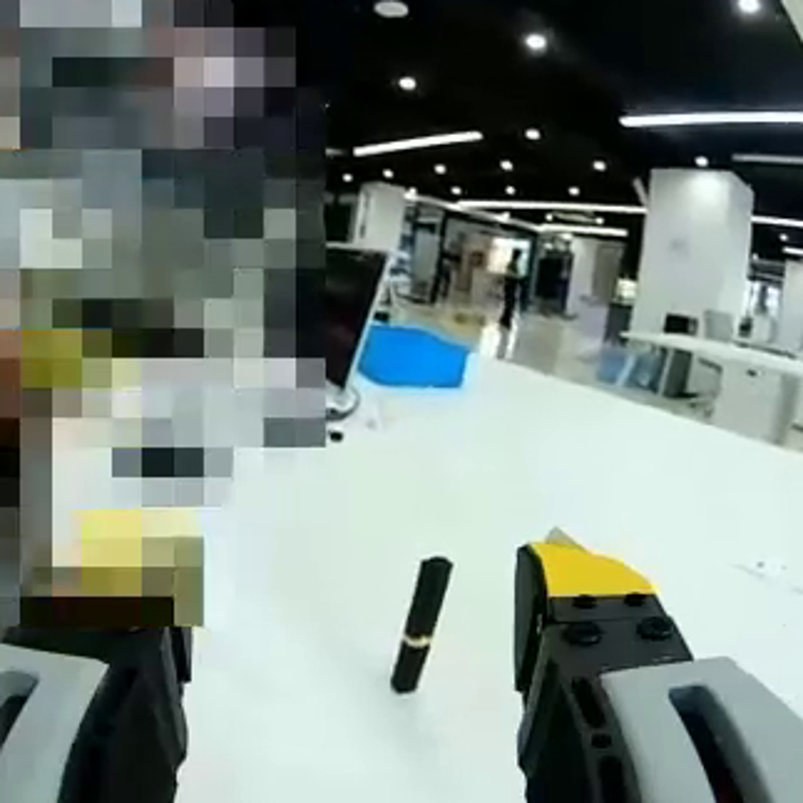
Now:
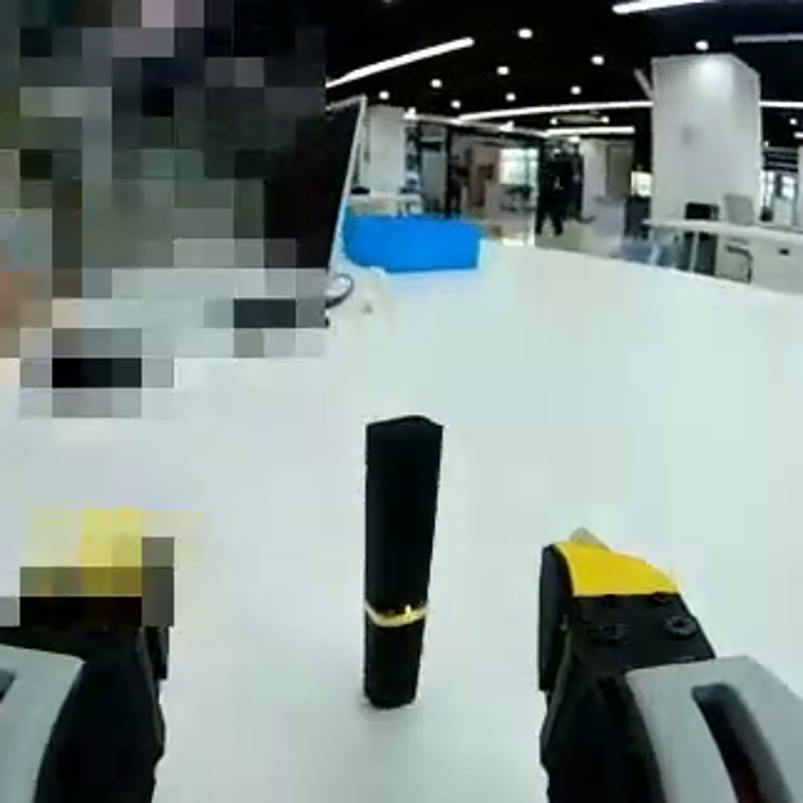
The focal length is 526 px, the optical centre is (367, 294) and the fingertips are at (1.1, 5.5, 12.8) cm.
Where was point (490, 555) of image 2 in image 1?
[479, 636]
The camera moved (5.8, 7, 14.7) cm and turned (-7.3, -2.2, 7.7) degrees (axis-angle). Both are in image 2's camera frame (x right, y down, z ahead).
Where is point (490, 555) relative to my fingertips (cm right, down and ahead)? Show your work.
Same point in image 1: (479, 636)
Lens distortion: too large to triangulate
Estimated depth ~ 20.8 cm
Right of the camera ~ 5.5 cm
Down from the camera ~ 11.6 cm
From the fingertips = (right, down, depth) - fingertips = (5.5, 11.6, 20.8) - (1.1, 5.5, 12.8) = (4.4, 6.1, 8.0) cm
Between the fingers? no
